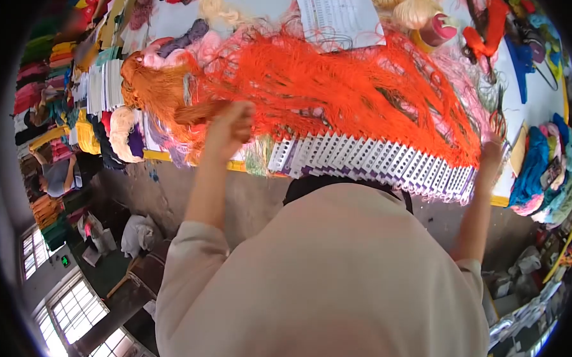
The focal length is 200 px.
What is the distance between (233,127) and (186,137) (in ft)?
1.355

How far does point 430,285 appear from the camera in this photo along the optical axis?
14.7cm

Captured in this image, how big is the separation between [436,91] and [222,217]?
0.647 m

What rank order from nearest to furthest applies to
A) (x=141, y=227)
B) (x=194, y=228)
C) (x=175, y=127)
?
(x=194, y=228) → (x=175, y=127) → (x=141, y=227)

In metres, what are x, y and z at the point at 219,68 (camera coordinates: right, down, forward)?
(-0.214, -0.347, 0.525)

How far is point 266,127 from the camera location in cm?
57.2

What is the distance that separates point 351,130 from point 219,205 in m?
0.384

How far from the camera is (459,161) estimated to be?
426mm

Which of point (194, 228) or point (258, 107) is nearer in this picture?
point (194, 228)

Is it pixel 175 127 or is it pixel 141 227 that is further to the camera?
pixel 141 227

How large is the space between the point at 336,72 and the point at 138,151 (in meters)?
1.035

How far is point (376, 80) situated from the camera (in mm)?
431

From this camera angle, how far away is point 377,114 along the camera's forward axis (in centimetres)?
46.8

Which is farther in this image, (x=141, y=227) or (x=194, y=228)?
(x=141, y=227)

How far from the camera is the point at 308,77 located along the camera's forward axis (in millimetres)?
477

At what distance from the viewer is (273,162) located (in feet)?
1.921

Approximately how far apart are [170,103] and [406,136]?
0.732m

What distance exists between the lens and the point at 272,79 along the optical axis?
0.518m

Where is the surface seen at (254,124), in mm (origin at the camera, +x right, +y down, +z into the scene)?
(-98, -168, 593)

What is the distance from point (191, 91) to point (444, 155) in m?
0.815

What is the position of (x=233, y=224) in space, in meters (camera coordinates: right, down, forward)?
(-0.480, 0.418, 1.725)

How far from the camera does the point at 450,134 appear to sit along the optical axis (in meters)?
0.414

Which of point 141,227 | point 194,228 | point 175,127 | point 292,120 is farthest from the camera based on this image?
point 141,227
